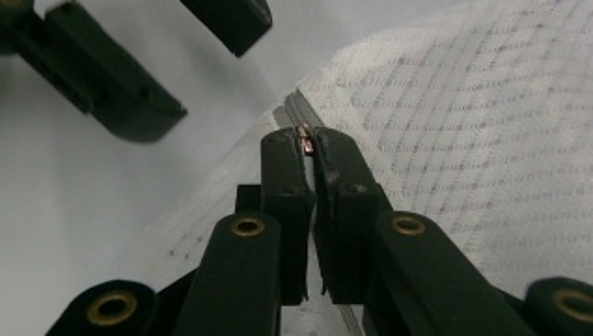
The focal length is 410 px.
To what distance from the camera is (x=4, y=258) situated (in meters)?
0.184

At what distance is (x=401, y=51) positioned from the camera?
16.3 centimetres

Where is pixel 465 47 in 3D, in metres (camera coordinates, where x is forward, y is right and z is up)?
(0.161, 0.067, 0.048)

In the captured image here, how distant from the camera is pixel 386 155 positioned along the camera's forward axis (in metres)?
0.144

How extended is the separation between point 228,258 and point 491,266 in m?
0.090

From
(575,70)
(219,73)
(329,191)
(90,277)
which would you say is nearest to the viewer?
(329,191)

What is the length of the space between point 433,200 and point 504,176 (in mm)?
29

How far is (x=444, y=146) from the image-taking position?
5.64 inches

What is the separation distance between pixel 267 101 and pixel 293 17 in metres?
0.049

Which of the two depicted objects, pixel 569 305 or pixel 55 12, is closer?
pixel 569 305

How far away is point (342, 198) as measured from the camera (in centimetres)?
7.6

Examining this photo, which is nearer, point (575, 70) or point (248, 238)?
point (248, 238)

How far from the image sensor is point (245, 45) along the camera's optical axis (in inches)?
5.84

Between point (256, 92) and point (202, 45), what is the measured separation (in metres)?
0.047

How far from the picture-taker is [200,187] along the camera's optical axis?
170 mm

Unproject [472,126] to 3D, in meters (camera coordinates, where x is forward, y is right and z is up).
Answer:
(0.148, 0.064, 0.015)

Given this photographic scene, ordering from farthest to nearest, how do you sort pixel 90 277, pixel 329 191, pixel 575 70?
pixel 90 277 > pixel 575 70 > pixel 329 191

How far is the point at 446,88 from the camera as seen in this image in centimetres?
15.5

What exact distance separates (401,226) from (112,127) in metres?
0.080

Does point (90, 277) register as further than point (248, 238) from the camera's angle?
Yes

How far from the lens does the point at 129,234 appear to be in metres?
0.170

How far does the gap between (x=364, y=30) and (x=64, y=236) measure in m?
0.164

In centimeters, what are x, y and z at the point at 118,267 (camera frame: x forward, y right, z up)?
(16.5, -7.3, -4.1)
